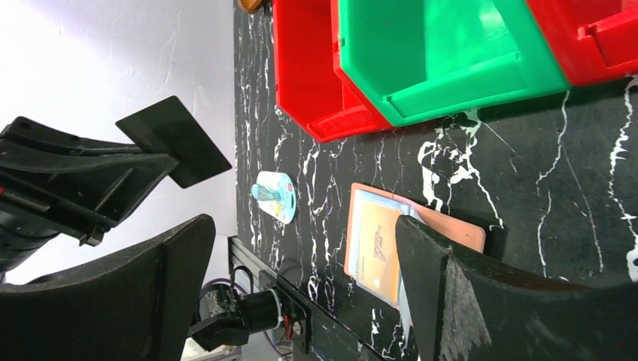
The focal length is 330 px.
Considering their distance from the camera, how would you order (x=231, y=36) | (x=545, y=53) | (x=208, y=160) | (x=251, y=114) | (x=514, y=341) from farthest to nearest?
(x=231, y=36)
(x=251, y=114)
(x=208, y=160)
(x=545, y=53)
(x=514, y=341)

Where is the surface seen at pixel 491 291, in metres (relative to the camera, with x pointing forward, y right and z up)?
(0.068, 0.036, -0.023)

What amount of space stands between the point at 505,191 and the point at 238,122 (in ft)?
2.018

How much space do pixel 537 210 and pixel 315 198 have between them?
27.7cm

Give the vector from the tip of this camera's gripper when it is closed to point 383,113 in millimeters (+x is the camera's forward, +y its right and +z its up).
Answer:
(100, 57, 71)

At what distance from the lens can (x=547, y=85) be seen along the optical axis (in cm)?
15.9

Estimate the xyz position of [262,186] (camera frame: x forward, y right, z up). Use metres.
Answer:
(0.568, -0.098, -0.005)

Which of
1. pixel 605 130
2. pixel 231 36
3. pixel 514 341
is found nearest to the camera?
pixel 514 341

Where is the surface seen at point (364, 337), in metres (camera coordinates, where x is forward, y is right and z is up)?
(0.353, 0.049, -0.167)

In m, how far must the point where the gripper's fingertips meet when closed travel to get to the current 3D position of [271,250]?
0.455

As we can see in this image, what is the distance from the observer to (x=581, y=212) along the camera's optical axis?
17.6 centimetres

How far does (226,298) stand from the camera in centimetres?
49.2

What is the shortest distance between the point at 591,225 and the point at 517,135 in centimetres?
6.5

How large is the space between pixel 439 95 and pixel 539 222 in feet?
0.321

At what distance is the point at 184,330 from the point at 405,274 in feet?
0.284

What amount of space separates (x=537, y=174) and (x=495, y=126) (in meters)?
0.041

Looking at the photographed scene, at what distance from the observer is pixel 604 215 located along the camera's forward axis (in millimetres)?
168

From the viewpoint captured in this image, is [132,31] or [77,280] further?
[132,31]

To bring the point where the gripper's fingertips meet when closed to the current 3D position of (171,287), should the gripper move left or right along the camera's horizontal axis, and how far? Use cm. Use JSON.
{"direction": "left", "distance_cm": 4.1}

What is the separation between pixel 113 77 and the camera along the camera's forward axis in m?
0.656

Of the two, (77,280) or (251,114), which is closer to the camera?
(77,280)

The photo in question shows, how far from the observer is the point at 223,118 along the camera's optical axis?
764 millimetres

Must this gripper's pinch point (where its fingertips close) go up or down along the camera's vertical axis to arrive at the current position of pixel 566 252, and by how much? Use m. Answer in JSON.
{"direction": "down", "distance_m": 0.021}

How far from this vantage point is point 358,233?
0.336 m

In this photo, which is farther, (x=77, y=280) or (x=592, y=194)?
(x=592, y=194)

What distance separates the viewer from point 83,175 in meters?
0.257

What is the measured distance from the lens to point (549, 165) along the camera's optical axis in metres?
0.189
